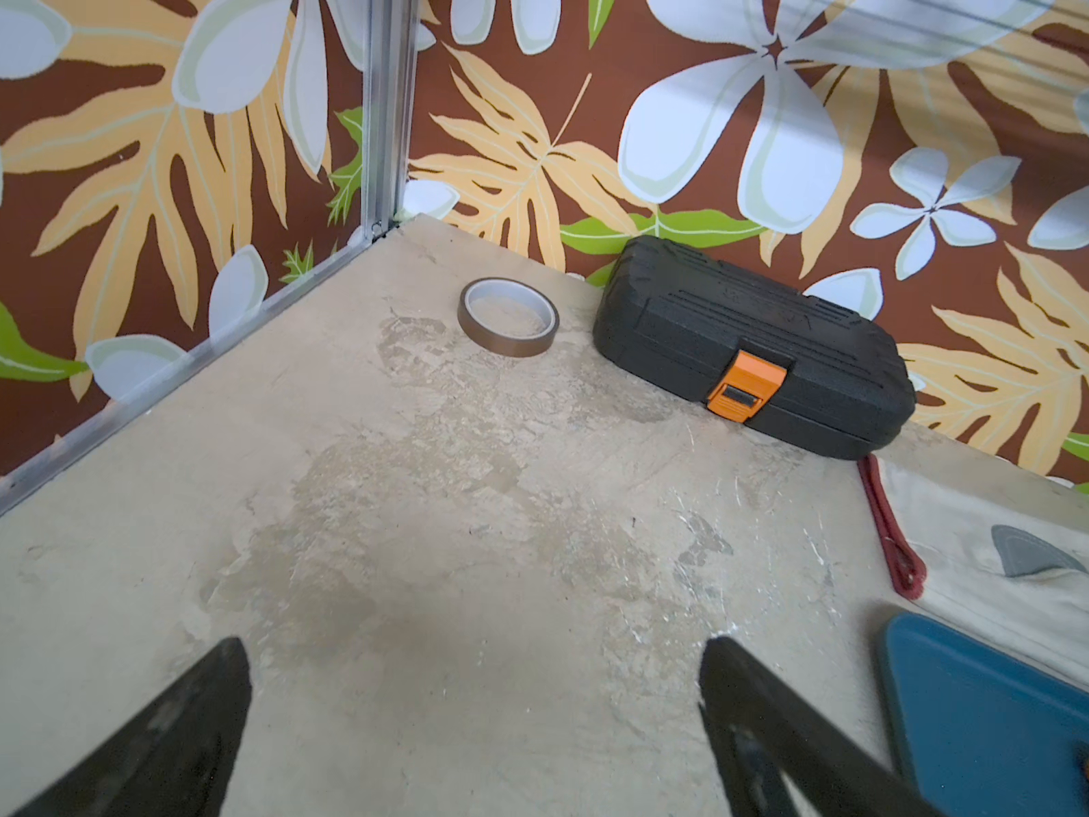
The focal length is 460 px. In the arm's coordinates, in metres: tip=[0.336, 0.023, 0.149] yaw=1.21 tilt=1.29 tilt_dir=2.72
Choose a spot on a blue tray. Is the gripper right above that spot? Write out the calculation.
Blue tray: pixel (998, 731)
Going straight down, the gripper lands at: (405, 795)
Offset right in the image ≈ 0.319 m
Offset up in the image ≈ 0.034 m
Image right, in the arm's axes = (cos(yaw), sin(yaw)) = (cos(1.21), sin(1.21)) = (0.353, 0.936)
Image up, in the arm's axes = (-sin(yaw), cos(yaw)) = (-0.936, 0.353)
Move = offset right × image right + offset up × image up = 0.319 × (0.353, 0.936) + 0.034 × (-0.936, 0.353) = (0.081, 0.311) m
Target = tip + move = (0.336, 0.023) + (0.081, 0.311) = (0.417, 0.334) m
Length of the move = √(0.081² + 0.311²) = 0.321 m
Lined up (within 0.02 m)? 0.321 ≥ 0.02, so no
